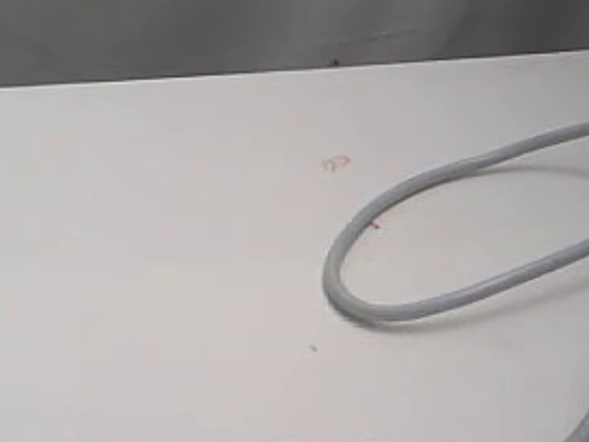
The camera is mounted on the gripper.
**For point (111, 29) and point (566, 175), whose distance to the camera is larger?**
Point (111, 29)

**please estimate depth for point (14, 337)
A rough figure will do.**
45 cm

**How far does point (26, 380) lie from the point of view of this shot? A rough figure will do.**
43 cm

